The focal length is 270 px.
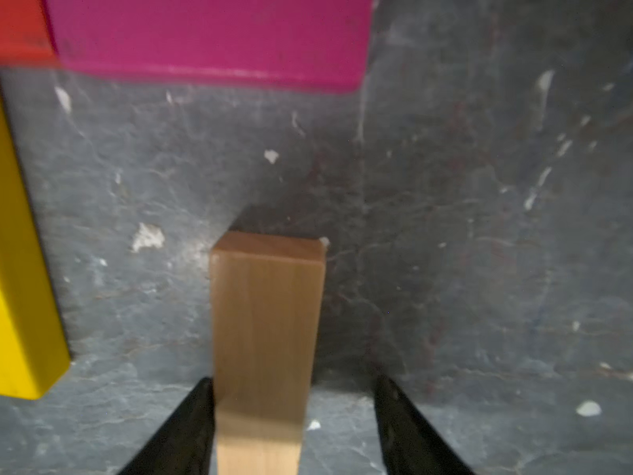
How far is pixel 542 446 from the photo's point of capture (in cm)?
10.8

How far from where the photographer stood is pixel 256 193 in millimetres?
73

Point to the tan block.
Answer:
(267, 312)

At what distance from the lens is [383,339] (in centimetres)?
9.1

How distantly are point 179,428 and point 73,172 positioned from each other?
2.81 inches

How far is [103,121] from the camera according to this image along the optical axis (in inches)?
2.62

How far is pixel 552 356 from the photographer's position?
93 millimetres

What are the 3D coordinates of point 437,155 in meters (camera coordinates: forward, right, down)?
(0.070, 0.031, -0.020)

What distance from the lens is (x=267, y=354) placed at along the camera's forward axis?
7.6 cm

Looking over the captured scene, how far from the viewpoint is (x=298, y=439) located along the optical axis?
89 mm

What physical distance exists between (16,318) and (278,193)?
0.277ft

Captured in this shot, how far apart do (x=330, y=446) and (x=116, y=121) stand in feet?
0.430

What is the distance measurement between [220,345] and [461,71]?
3.55 inches

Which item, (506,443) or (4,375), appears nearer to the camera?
(4,375)

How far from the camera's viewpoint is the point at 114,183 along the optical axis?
0.238 ft

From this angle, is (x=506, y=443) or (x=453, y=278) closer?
(x=453, y=278)

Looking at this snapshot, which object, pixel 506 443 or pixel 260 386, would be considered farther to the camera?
pixel 506 443

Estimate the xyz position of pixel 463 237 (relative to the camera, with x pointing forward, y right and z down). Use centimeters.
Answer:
(7.8, 4.1, 0.0)
